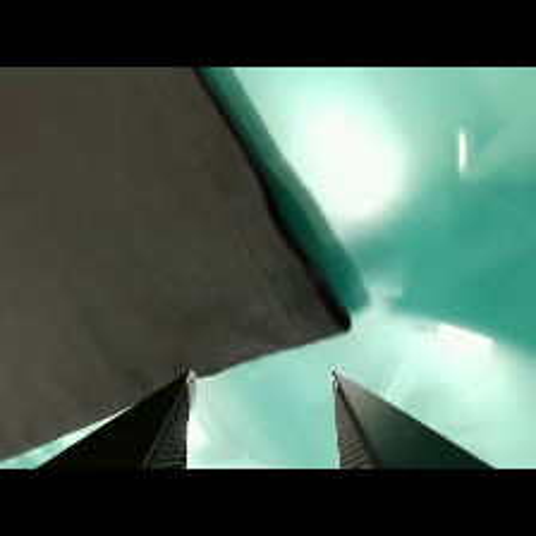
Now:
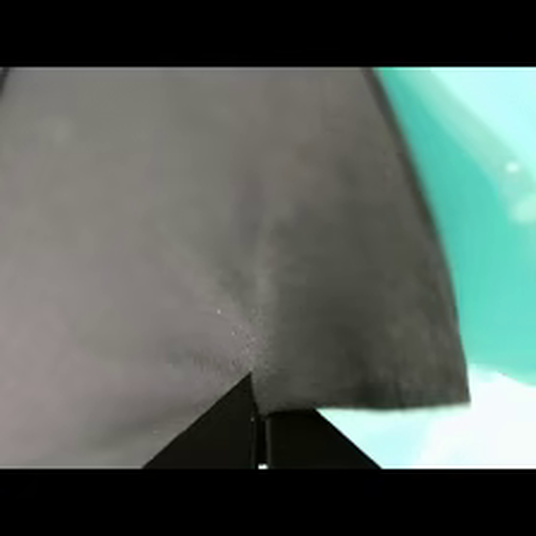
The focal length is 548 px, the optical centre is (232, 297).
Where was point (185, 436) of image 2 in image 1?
on the gripper
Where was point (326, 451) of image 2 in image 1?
on the gripper
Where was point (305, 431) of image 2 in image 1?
on the gripper
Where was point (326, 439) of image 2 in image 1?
on the gripper
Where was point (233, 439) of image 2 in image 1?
on the gripper
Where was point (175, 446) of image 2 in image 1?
on the gripper
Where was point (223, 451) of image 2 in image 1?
on the gripper
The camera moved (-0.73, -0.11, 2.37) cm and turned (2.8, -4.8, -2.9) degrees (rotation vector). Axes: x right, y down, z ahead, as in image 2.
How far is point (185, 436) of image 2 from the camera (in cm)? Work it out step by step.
Same point in image 1: it moves with the camera, so can't triangulate
Depth ≈ 12.1 cm
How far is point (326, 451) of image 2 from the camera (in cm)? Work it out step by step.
Same point in image 1: it moves with the camera, so can't triangulate
Depth ≈ 11.1 cm
